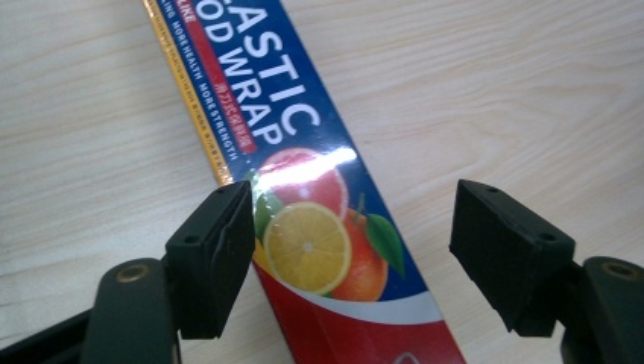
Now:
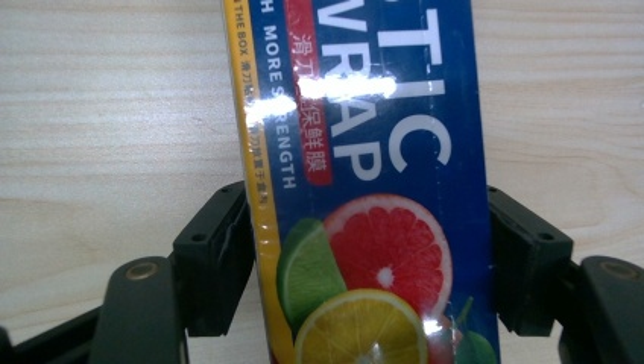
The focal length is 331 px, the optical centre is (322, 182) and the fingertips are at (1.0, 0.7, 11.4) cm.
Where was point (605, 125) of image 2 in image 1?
[450, 98]
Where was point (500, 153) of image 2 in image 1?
[389, 135]
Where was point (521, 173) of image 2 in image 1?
[409, 143]
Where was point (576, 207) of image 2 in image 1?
[455, 154]
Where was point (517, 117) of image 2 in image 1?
[389, 110]
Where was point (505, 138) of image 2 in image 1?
[388, 125]
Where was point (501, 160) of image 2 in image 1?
[392, 138]
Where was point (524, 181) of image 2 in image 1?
[413, 147]
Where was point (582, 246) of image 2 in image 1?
[473, 178]
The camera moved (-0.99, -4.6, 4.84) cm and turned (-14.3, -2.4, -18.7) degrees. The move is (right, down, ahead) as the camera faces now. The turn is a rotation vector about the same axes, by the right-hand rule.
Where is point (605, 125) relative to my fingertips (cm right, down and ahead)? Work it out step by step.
Same point in image 1: (450, 98)
Lens distortion: small
Without the rotation = (450, 98) rotated by (14.3, 2.4, 18.7) degrees = (514, 56)
Parallax in x = 514 − 605 = -91 px
Pixels from centre = 514 − 322 = 192 px
Depth = (focal length × move right − pixels from centre × move ahead) / parallax = (331 × (-0.99) − 192 × 4.84) / (-91) = (-327.69 − 929.28) / (-91) = -1256.97 / (-91) = 13.8 cm
Right of the camera = (x − centre x) × depth / focal length = (605 − 322) × 13.8 / 331 = 11.8 cm
Down from the camera = (y − centre y) × depth / focal length = (125 − 182) × 13.8 / 331 = -2.4 cm
From the fingertips = (right, down, depth) − fingertips = (11.8, -2.4, 13.8) − (1.0, 0.7, 11.4) = (10.8, -3.1, 2.4) cm
Is that point where the fingertips would close? no
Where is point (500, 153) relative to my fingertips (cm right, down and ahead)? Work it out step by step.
Same point in image 1: (389, 135)
Lens distortion: small
Without the rotation = (389, 135) rotated by (14.3, 2.4, 18.7) degrees = (434, 75)
Parallax in y = 75 − 153 = -78 px
Pixels from centre = 75 − 182 = -107 px
Depth = (focal length × move down − pixels from centre × move ahead) / parallax = (331 × (-4.6) − (-107) × 4.84) / (-78) = (-1522.6 − (-517.88)) / (-78) = -1004.72 / (-78) = 12.9 cm
Right of the camera = (x − centre x) × depth / focal length = (500 − 322) × 12.9 / 331 = 6.9 cm
Down from the camera = (y − centre y) × depth / focal length = (153 − 182) × 12.9 / 331 = -1.1 cm
From the fingertips = (right, down, depth) − fingertips = (6.9, -1.1, 12.9) − (1.0, 0.7, 11.4) = (5.9, -1.8, 1.5) cm
Is that point where the fingertips would close? no
